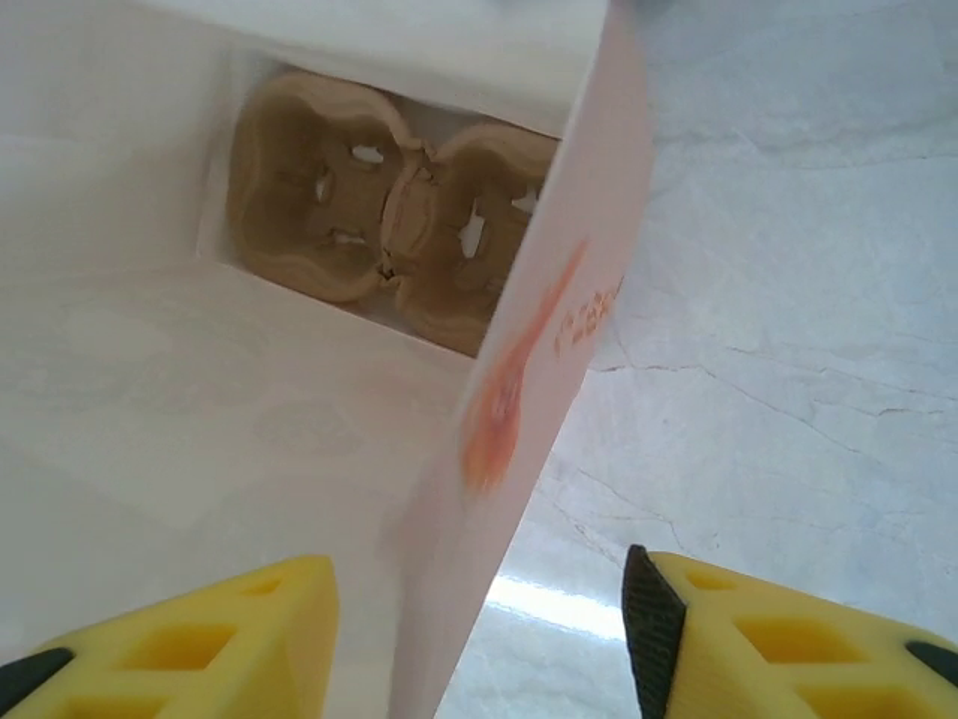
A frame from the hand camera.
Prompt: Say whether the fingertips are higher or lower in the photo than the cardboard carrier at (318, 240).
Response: Lower.

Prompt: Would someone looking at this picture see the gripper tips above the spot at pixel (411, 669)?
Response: Yes.

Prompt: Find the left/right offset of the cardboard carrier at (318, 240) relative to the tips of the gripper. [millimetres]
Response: Left 87 mm.

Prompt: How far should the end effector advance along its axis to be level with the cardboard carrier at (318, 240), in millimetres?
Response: Roughly 248 mm.

